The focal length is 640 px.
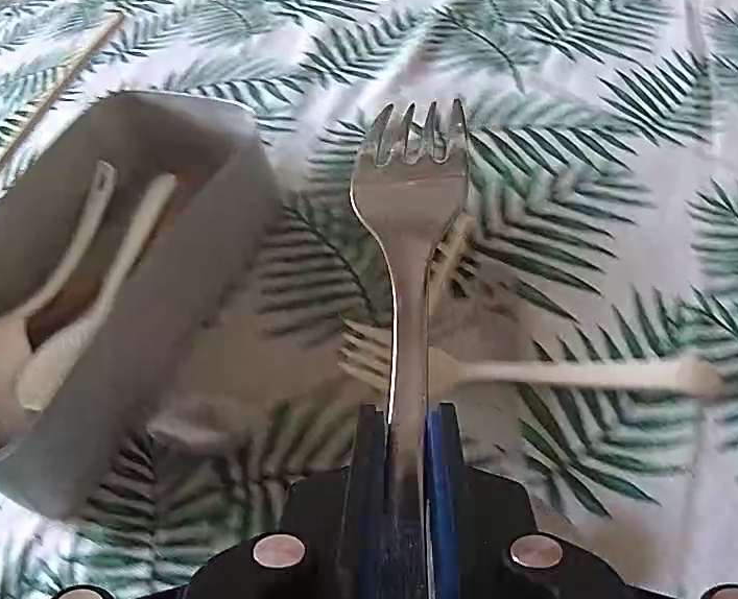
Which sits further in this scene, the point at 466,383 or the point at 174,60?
the point at 174,60

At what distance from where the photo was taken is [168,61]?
448 millimetres

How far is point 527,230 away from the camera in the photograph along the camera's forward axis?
0.292m

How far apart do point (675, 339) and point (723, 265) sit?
0.050 meters

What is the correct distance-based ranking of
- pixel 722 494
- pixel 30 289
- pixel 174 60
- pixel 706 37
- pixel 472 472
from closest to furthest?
1. pixel 472 472
2. pixel 722 494
3. pixel 30 289
4. pixel 706 37
5. pixel 174 60

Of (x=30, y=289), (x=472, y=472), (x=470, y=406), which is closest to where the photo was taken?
(x=472, y=472)

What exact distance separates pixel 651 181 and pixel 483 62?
141 millimetres

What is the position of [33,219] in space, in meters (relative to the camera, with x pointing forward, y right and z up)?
(0.308, -0.179, 0.040)

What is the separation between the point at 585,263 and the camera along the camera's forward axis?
0.274 metres

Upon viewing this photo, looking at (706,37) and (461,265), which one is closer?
(461,265)

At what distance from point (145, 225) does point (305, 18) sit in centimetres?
23.2

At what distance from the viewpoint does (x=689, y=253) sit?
268 mm

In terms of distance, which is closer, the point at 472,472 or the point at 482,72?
the point at 472,472

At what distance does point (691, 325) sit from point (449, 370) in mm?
104

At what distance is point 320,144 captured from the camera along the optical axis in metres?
0.354

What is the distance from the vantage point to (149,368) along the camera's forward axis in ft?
0.840

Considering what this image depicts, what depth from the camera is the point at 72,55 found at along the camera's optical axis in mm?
493

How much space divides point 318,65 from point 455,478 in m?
0.363

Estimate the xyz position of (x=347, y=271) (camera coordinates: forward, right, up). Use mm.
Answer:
(292, -10, 12)

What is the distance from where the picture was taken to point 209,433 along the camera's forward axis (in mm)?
252

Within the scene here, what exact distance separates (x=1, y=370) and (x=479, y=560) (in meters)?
0.260

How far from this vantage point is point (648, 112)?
1.087ft

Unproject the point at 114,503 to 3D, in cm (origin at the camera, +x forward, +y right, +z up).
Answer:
(23.7, -10.3, -8.3)
